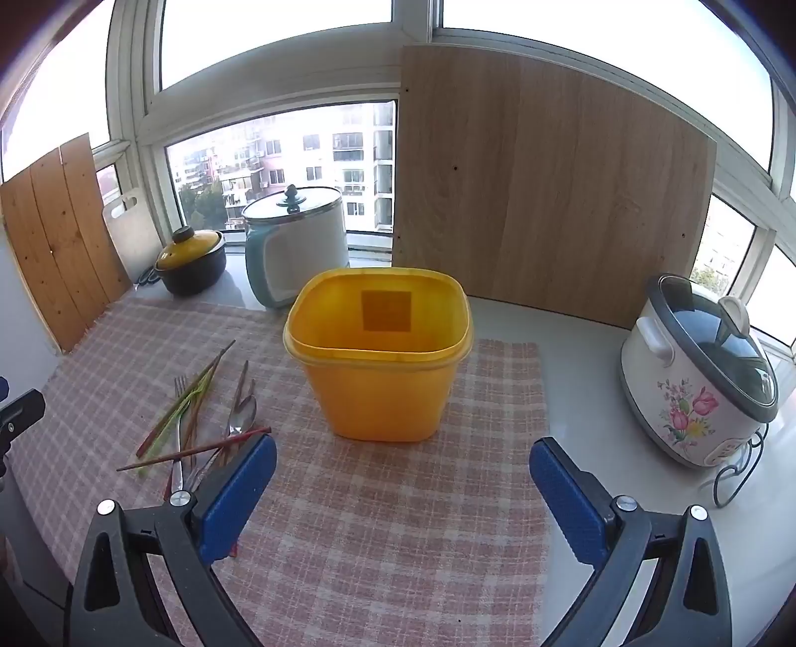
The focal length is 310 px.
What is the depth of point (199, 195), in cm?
59.0
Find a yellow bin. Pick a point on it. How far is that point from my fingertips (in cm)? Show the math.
Where the fingertips would meet: pixel (403, 430), depth ≈ 12.9 cm
Yellow bin: pixel (379, 340), depth ≈ 31.7 cm
Ahead = object depth - fingertip depth = 31.7 - 12.9 = 18.8 cm
Right of the fingertips ≈ -2.3 cm
Down from the fingertips ≈ -4.2 cm
Total distance = √(ahead² + right² + down²) = √(18.8² + (-2.3)² + (-4.2)²) = 19.4 cm
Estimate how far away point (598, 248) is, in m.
0.39
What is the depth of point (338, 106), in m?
0.42
